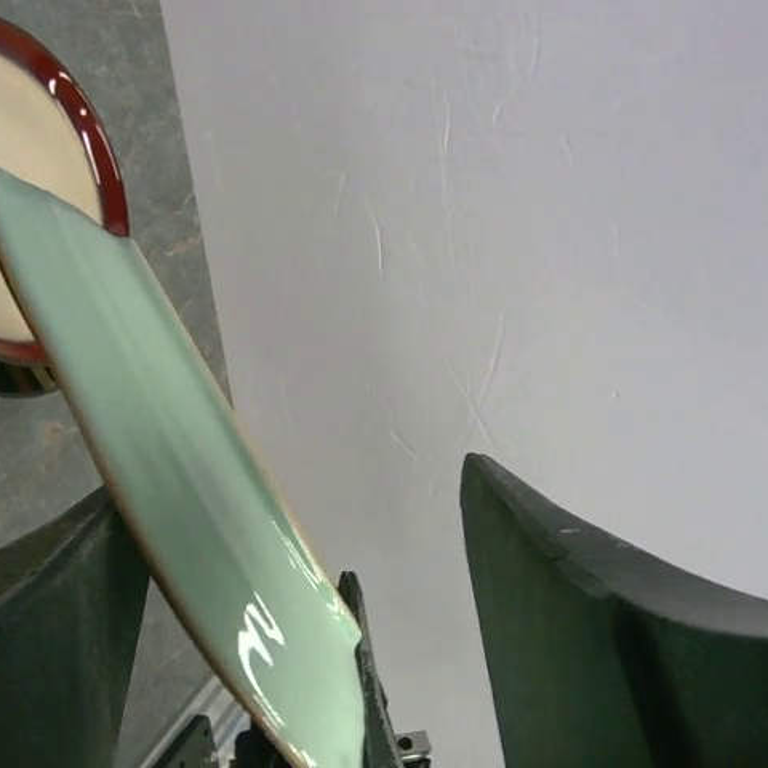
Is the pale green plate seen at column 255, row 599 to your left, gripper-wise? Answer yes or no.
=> Yes
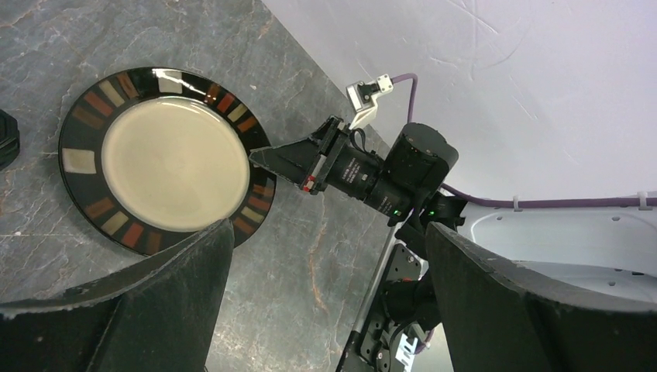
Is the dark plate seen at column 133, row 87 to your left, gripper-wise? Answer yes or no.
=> Yes
